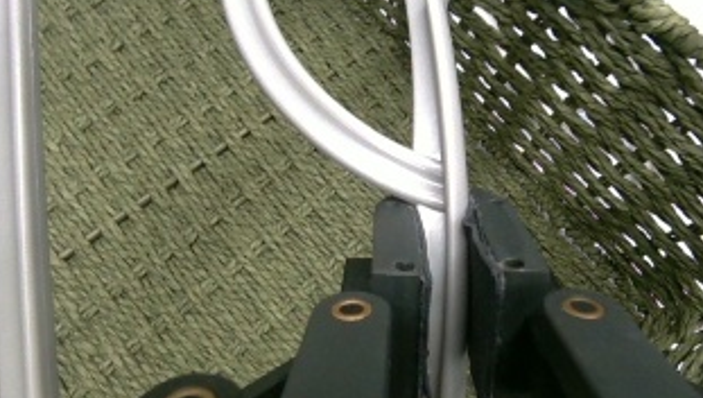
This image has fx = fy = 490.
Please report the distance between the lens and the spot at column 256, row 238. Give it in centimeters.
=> Estimated at 21.6 cm.
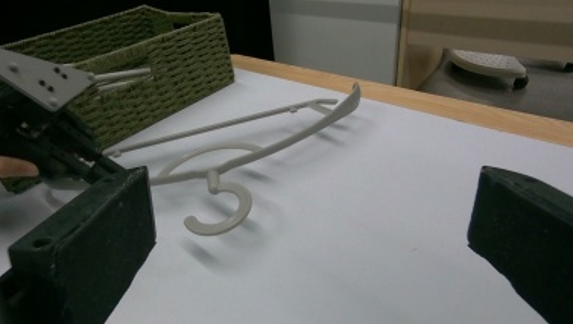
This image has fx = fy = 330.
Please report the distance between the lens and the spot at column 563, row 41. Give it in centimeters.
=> Estimated at 111.0 cm.
